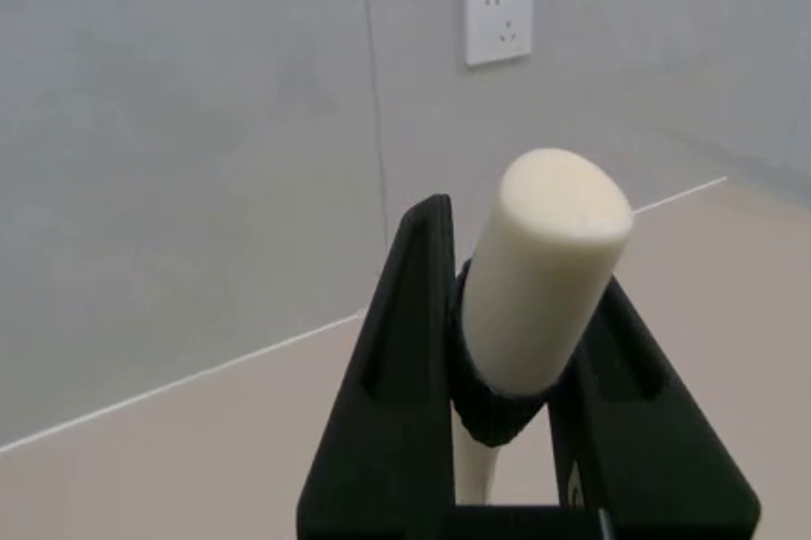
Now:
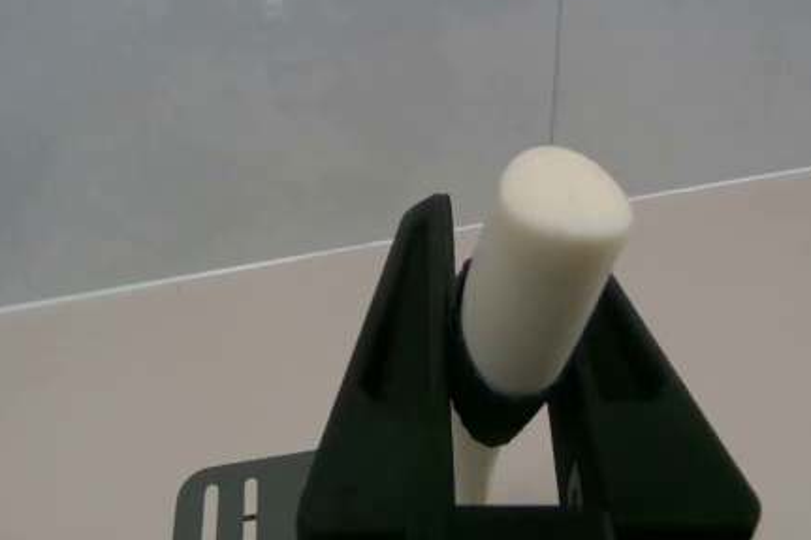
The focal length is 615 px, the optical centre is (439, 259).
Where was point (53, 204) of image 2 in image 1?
out of view
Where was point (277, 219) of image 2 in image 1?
[116, 352]
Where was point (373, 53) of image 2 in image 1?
[205, 173]
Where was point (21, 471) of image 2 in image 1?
out of view
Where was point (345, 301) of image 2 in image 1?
[206, 424]
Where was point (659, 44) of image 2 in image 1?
[463, 137]
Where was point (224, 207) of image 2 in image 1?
[54, 350]
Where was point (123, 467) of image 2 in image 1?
out of view
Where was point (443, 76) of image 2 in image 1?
[276, 186]
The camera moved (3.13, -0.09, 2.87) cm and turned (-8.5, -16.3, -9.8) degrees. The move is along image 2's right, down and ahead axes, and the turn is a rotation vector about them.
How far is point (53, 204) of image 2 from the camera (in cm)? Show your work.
Same point in image 1: out of view, so can't triangulate
Depth by eye ~ 56.6 cm
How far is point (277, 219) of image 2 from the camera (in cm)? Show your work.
Same point in image 1: (116, 352)
Lens distortion: small
With the camera's turn undone = (116, 352) rotated by (8.5, 16.3, 9.8) degrees = (313, 219)
Parallax in x = 313 - 277 = 36 px
Pixels from centre = 313 - 439 = -126 px
Depth = (focal length * move right - pixels from centre * move ahead) / parallax = (615 * 3.13 - (-126) * 2.87) / 36 = (1924.95 - (-361.62)) / 36 = 2286.57 / 36 = 63.5 cm
